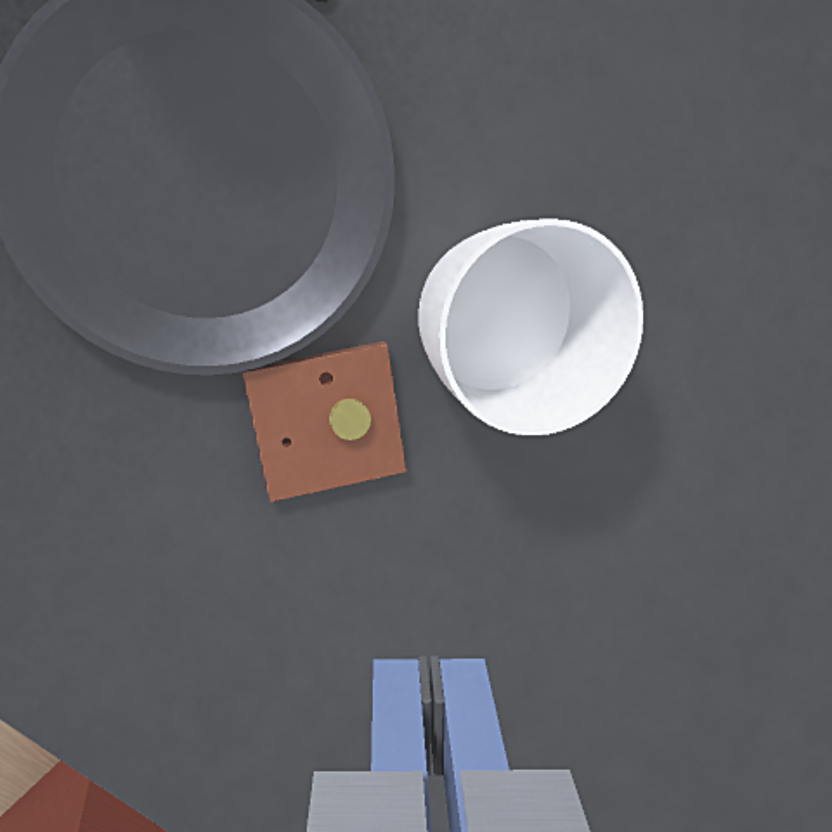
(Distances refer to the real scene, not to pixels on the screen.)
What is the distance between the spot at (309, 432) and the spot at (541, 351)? 137 millimeters
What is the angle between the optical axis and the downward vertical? 21°
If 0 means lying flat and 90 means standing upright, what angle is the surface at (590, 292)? 82°
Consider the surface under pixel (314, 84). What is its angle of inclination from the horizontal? 24°
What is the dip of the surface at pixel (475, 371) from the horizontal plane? 0°
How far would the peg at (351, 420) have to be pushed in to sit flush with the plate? 6 millimeters
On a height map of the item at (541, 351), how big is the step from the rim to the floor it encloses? 60 millimeters
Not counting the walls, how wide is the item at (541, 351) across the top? 96 millimeters
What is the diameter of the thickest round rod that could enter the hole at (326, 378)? 7 millimeters
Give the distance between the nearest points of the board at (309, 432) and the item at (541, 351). 19 millimeters
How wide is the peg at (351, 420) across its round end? 21 millimeters
